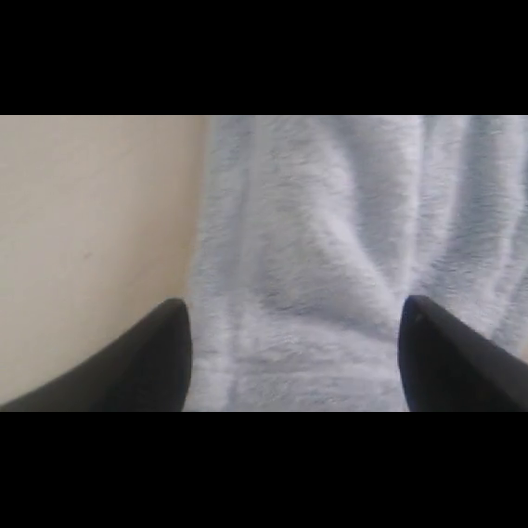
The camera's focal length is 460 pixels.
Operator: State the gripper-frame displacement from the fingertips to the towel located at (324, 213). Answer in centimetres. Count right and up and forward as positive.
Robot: +1.0, +1.4, +7.1
